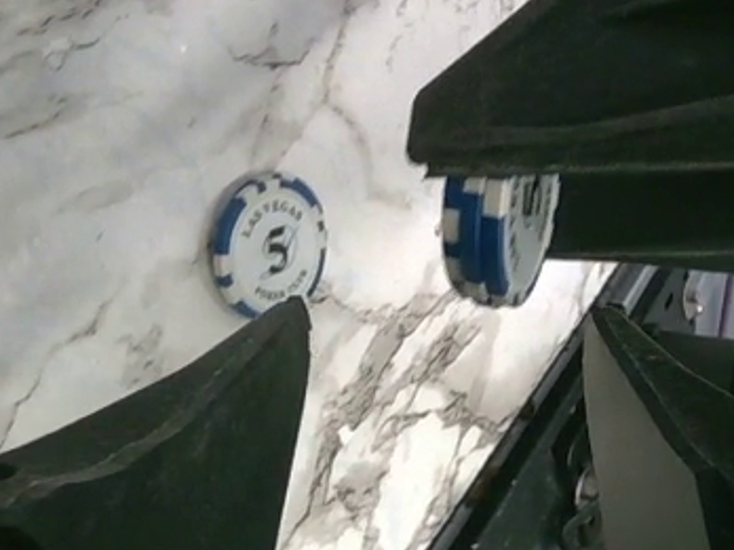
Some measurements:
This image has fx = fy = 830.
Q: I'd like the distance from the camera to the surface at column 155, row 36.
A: About 0.204 m
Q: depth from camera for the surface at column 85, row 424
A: About 0.097 m
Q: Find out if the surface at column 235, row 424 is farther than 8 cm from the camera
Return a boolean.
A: True
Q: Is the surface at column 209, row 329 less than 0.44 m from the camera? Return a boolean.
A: True
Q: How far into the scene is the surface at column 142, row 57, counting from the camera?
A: About 0.202 m
